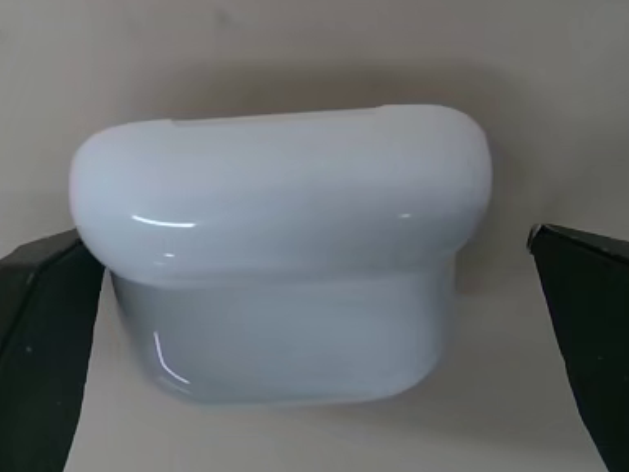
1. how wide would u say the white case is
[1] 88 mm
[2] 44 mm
2
